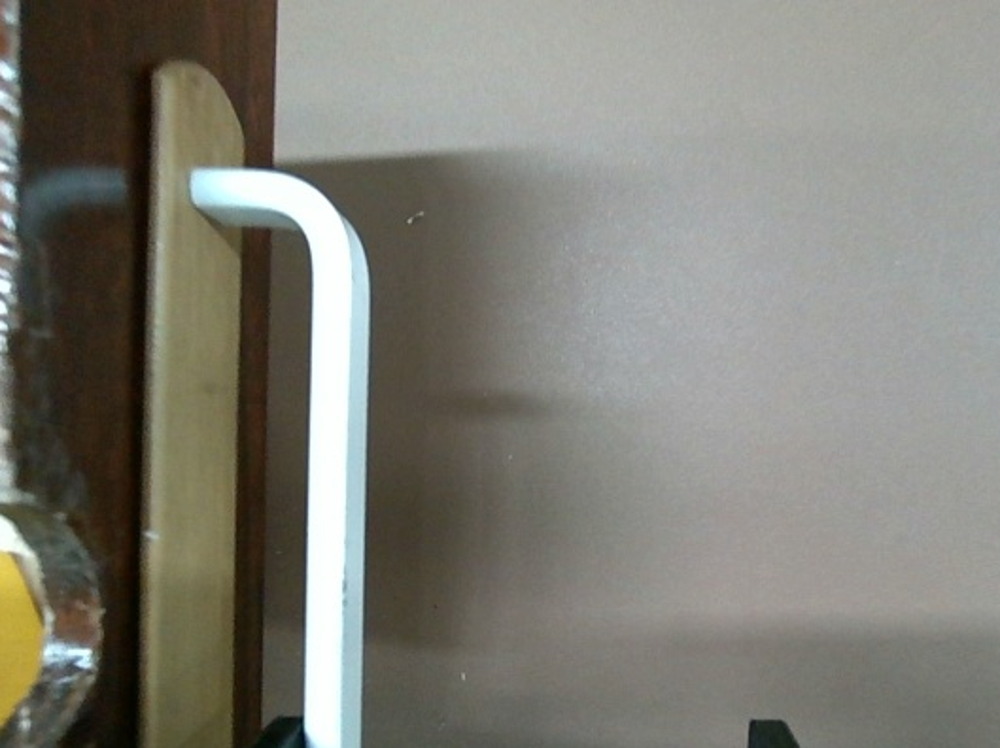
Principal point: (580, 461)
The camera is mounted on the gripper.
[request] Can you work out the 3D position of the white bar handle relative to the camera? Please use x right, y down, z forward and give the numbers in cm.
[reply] (-6.7, -5.1, 14.1)
